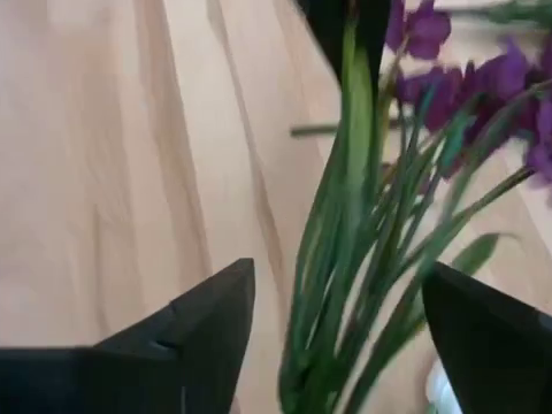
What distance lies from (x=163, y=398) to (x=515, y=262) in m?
0.273

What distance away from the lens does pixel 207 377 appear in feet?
0.218

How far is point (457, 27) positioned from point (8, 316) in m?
0.413

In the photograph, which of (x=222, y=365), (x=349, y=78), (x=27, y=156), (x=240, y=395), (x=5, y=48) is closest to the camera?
(x=222, y=365)

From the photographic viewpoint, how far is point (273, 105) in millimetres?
295

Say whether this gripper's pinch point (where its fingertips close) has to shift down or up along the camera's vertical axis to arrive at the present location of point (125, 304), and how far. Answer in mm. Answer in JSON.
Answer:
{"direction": "down", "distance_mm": 43}

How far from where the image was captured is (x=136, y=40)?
1.042ft

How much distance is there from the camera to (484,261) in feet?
0.822

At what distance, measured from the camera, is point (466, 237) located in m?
0.257

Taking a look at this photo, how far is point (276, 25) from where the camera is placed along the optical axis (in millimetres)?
323

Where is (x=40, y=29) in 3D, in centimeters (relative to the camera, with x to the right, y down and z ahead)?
(-19.4, -14.7, 32.2)

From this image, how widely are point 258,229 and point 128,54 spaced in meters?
0.184

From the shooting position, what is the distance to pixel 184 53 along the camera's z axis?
0.313 m

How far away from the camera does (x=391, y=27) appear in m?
0.122

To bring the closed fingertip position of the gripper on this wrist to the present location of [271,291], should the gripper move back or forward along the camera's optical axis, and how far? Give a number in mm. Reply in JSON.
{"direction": "forward", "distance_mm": 138}

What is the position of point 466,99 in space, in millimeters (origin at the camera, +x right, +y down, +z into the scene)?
(71, -40, 132)

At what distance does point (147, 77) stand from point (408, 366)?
0.287 meters

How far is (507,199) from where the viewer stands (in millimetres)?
266

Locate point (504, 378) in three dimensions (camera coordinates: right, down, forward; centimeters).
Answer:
(4.3, 3.2, 6.5)

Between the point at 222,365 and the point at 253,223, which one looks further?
the point at 253,223

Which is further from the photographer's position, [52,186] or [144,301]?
[52,186]

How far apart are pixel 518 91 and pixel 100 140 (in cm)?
26.9

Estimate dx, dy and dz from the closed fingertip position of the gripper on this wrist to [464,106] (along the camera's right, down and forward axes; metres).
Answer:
(0.051, -0.057, 0.025)

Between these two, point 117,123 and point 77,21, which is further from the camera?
point 77,21

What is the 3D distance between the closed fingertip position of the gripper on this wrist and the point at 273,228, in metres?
0.155

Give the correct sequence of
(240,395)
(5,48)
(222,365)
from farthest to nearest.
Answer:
(5,48)
(240,395)
(222,365)

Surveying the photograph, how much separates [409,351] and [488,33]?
0.287m
